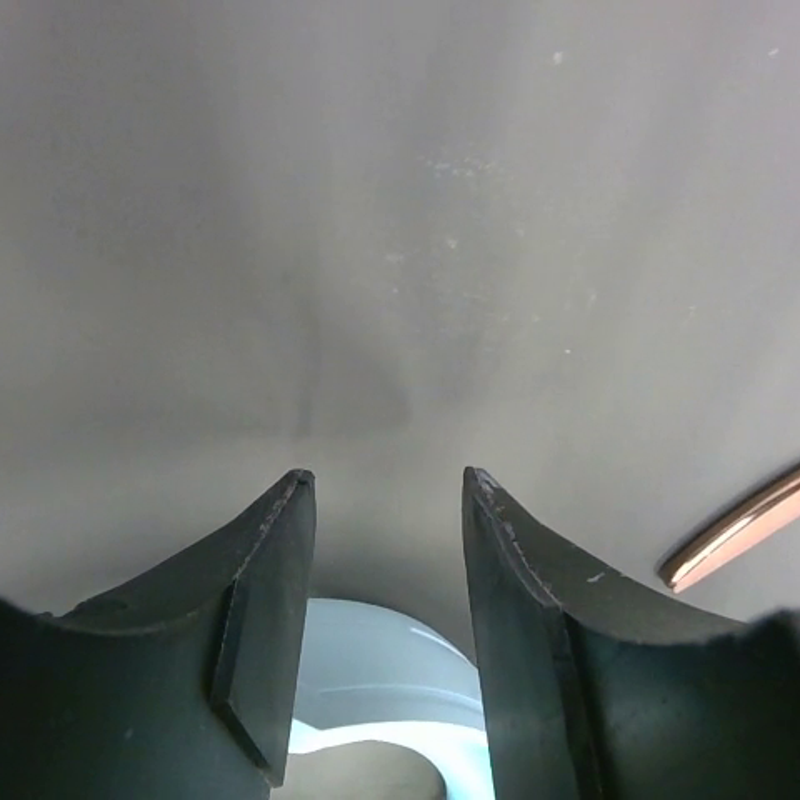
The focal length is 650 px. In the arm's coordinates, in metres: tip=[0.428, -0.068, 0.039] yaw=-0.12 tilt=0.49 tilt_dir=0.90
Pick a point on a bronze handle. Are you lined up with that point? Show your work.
Bronze handle: pixel (775, 507)
Spot straight below the gripper: (366, 445)
Error right in the image ≈ 0.135 m
Error up in the image ≈ -0.044 m
Image right, in the arm's axes = (cos(yaw), sin(yaw)) = (cos(-0.12), sin(-0.12)) = (0.993, -0.120)
Image up, in the arm's axes = (-sin(yaw), cos(yaw)) = (0.120, 0.993)
Move = error right × image right + error up × image up = 0.135 × (0.993, -0.120) + (-0.044) × (0.120, 0.993) = (0.129, -0.060) m
Target = tip + move = (0.428, -0.068) + (0.129, -0.060) = (0.557, -0.128) m
Length of the move = √(0.129² + (-0.060)²) = 0.142 m
Lined up (within 0.02 m)? 0.142 ≥ 0.02, so no
